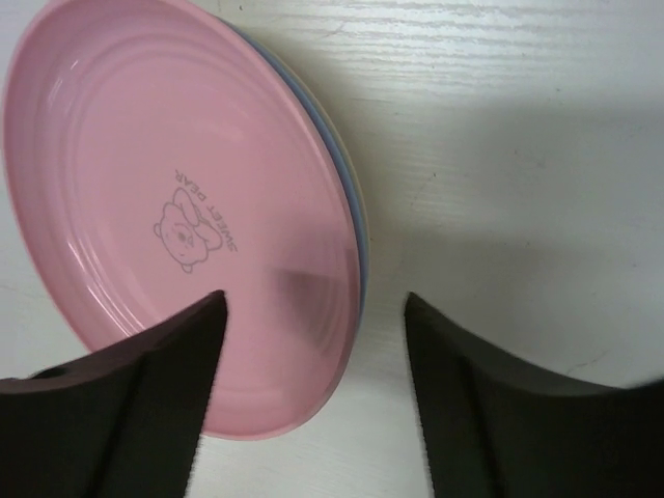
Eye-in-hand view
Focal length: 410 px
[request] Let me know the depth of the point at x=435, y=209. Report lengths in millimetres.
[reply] Close to 174 millimetres.
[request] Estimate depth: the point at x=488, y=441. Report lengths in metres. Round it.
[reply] I'd estimate 0.07 metres.
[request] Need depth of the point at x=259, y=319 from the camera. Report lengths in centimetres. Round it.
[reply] Roughly 20 centimetres.
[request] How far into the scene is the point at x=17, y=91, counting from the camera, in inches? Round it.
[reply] I'd estimate 7 inches.
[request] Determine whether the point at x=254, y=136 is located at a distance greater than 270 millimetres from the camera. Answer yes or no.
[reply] no
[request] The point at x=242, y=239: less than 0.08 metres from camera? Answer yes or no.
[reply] no
